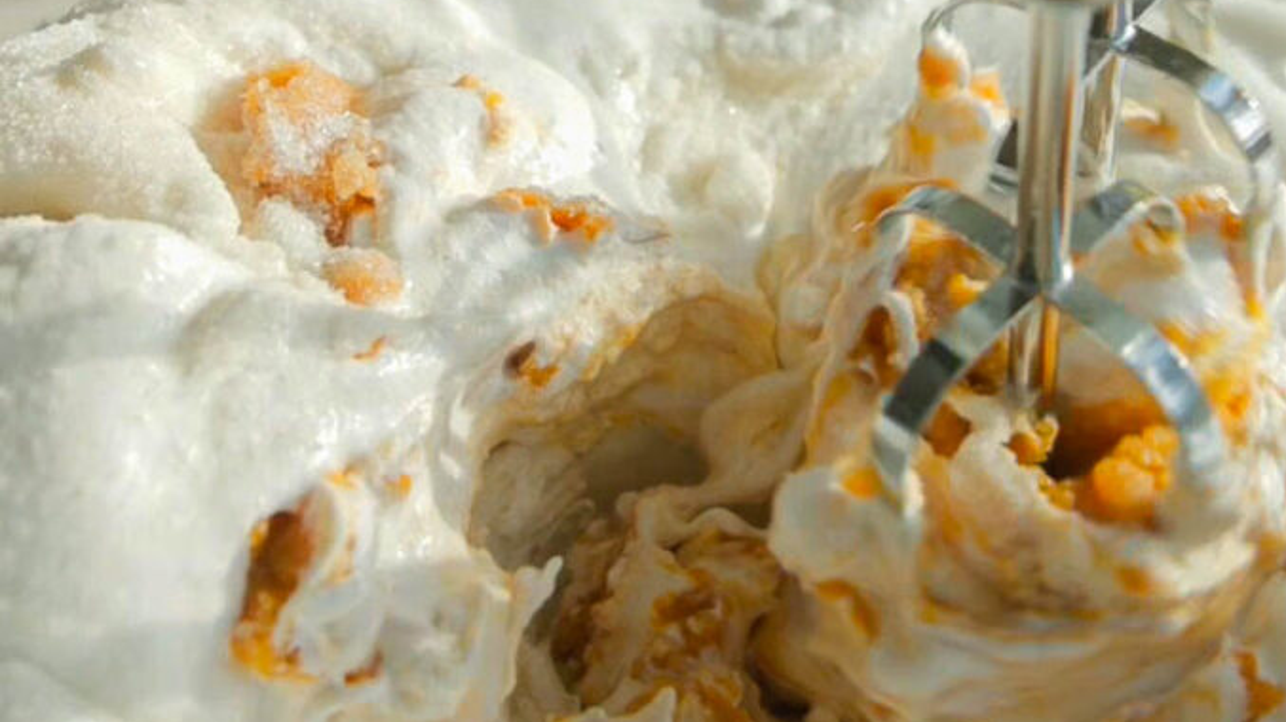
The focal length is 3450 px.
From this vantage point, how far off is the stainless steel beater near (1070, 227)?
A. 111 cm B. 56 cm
B
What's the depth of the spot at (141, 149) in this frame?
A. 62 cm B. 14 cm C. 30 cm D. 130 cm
A
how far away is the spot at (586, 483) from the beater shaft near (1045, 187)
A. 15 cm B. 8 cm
A
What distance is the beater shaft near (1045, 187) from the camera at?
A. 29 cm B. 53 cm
B
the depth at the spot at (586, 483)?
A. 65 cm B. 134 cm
A
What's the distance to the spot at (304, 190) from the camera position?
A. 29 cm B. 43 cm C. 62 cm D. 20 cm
C
